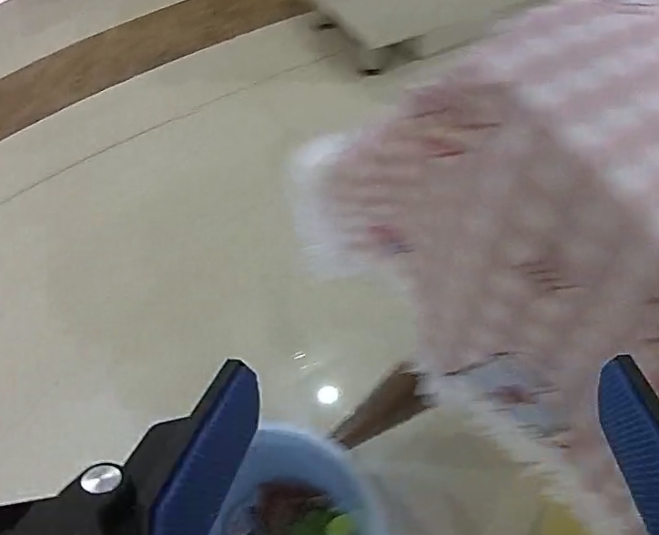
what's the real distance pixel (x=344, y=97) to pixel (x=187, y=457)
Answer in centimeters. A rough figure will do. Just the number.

120

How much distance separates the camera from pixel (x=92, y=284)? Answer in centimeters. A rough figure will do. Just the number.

96

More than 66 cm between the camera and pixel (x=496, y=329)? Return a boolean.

false

